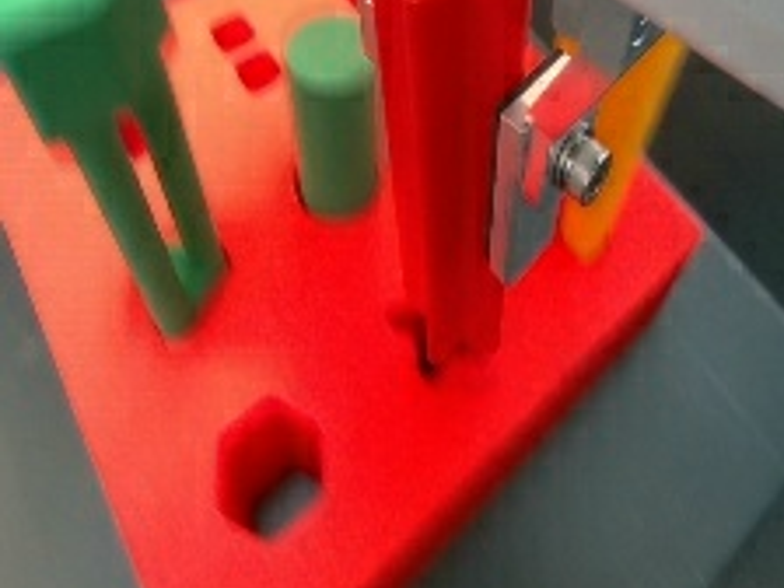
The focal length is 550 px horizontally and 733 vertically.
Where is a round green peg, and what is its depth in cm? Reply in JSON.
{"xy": [330, 75], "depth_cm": 18.1}
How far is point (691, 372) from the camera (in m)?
0.263
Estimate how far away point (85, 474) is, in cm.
21.9
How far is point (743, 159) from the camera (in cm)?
27.7
